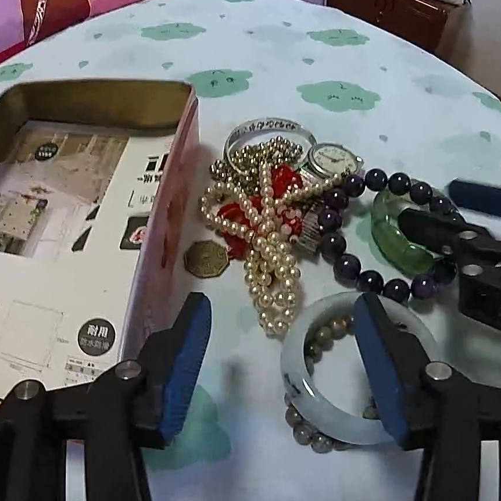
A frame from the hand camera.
In reality, the coin @ (207,258) is one inch wide.
